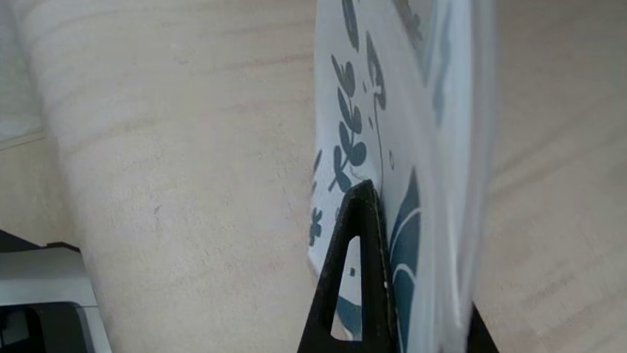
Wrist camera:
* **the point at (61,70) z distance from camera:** 7 inches
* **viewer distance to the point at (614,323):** 6 inches
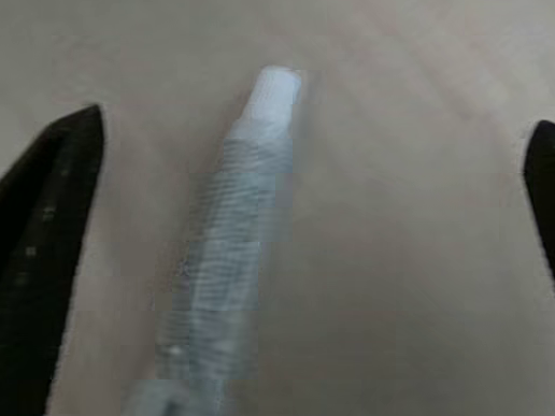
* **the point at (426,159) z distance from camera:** 6 inches
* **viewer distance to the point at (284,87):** 6 inches
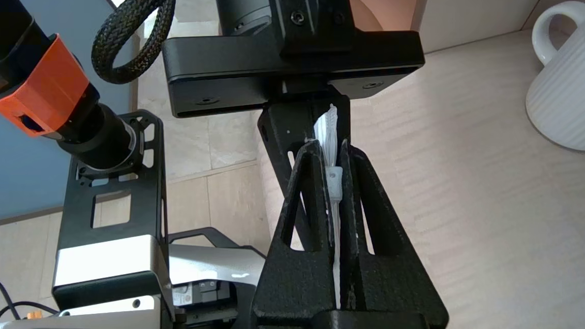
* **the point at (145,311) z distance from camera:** 17 inches
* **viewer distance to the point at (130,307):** 17 inches
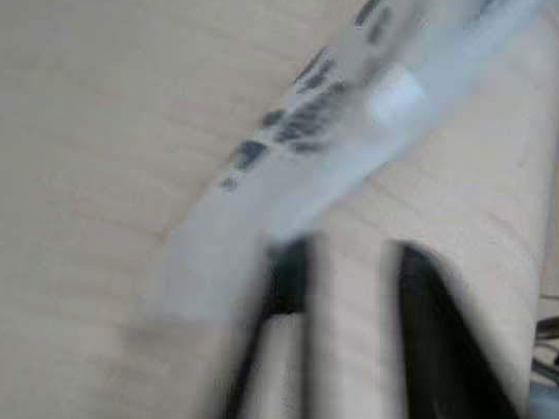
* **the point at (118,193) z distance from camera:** 9 inches
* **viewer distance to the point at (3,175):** 8 inches
